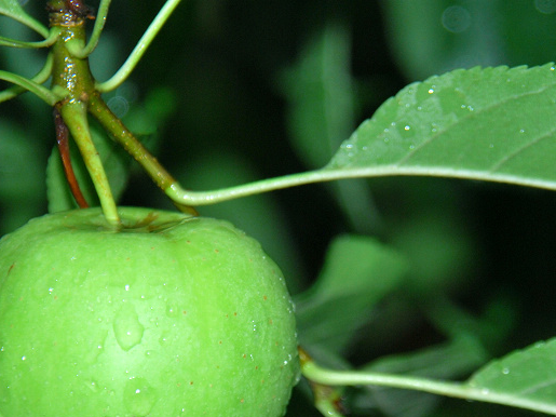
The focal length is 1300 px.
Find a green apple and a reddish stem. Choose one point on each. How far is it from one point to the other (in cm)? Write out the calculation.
Green apple: pixel (126, 371), depth ≈ 25.8 cm
Reddish stem: pixel (68, 158), depth ≈ 28.0 cm
Difference across the image ≈ 4.8 cm
Depth difference = 28.0 − 25.8 = 2.2 cm
Distance = √(difference across the image² + depth difference²) = √(4.8² + 2.2²) = 5.3 cm
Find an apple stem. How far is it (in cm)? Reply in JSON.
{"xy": [134, 148], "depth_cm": 27.4}
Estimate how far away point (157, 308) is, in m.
0.258
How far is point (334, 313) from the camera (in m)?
0.347
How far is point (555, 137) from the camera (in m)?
0.272
